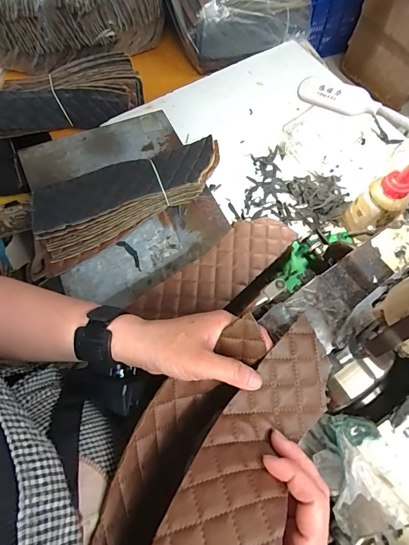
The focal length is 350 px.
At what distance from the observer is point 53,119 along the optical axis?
62.1 cm

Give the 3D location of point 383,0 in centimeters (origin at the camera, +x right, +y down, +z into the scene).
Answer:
(73.1, -111.3, 124.1)

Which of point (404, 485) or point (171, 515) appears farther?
point (404, 485)

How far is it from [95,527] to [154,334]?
5.35 inches

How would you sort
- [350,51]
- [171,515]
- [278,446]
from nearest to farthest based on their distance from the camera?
[171,515], [278,446], [350,51]

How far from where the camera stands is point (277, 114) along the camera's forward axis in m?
0.599

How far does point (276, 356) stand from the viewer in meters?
0.333

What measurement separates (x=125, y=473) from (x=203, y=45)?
2.208 ft

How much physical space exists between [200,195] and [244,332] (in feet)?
0.926

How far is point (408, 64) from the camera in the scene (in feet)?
4.356

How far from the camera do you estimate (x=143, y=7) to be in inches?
24.43

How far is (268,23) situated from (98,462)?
718mm

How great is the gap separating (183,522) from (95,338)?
0.147 metres

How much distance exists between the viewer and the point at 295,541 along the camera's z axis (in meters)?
0.266

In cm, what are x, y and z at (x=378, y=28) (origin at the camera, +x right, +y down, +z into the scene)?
(75.2, -105.4, 133.0)

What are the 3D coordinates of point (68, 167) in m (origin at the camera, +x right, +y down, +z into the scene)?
(-0.224, -0.179, 0.563)

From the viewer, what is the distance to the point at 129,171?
491 millimetres

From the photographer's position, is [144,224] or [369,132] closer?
[144,224]

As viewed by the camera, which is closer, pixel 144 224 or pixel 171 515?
pixel 171 515

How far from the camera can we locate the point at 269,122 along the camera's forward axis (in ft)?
1.947

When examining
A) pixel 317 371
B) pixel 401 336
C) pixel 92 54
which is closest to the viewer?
pixel 401 336

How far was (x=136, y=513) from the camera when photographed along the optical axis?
310mm

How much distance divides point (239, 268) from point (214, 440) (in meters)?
0.202
